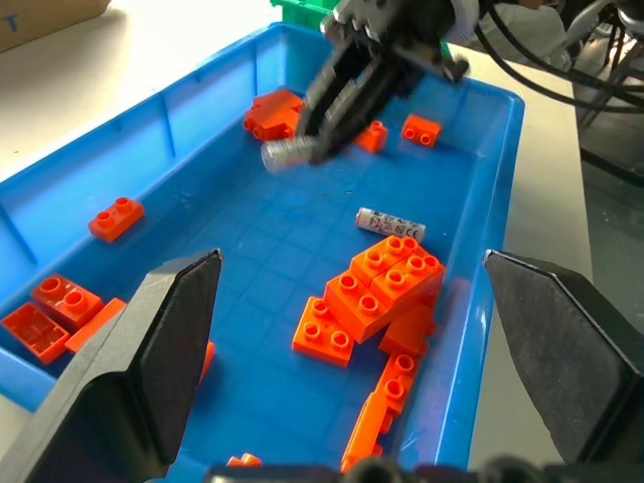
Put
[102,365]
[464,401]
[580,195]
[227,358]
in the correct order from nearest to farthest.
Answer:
[102,365] < [464,401] < [227,358] < [580,195]

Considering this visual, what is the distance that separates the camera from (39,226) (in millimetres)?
199

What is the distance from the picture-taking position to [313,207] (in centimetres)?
27.3

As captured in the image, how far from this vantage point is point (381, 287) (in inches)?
7.32

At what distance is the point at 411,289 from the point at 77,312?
0.504 ft

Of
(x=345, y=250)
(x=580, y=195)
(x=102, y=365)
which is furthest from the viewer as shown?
(x=580, y=195)

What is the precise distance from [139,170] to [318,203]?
0.117 meters

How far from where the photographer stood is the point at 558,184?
34.4cm

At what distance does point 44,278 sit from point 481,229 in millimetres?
231

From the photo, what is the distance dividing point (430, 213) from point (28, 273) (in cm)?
24.4

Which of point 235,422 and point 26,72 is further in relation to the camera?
point 26,72

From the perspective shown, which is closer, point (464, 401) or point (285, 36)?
point (464, 401)

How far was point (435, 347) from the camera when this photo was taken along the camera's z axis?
7.55 inches

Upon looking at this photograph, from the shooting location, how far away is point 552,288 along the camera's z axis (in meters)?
0.073

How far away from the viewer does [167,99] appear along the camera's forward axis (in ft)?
0.828

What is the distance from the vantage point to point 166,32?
453mm

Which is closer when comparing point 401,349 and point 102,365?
point 102,365

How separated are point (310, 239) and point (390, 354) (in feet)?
0.295

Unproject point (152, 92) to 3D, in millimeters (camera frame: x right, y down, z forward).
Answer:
(-102, -90, 244)

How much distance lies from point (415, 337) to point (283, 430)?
7.7 centimetres

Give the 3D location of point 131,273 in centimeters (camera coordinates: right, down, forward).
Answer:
(-10.4, 1.9, 21.9)

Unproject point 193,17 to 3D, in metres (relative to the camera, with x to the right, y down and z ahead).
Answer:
(-0.156, -0.275, 0.492)

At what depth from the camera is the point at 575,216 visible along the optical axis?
1.044 feet
